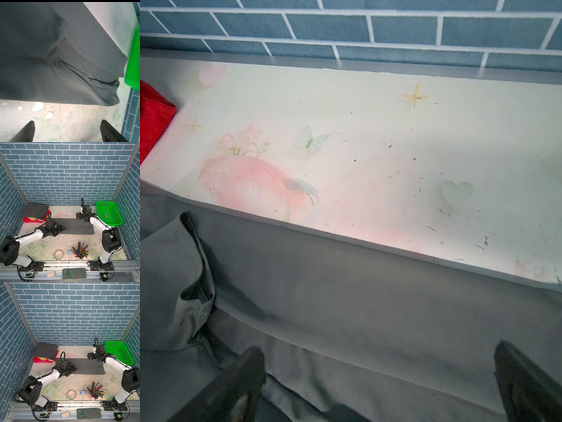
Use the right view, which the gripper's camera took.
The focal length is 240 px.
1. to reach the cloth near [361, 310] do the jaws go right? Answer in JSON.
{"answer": false}
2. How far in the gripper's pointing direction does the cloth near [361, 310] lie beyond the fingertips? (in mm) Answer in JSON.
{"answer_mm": 115}
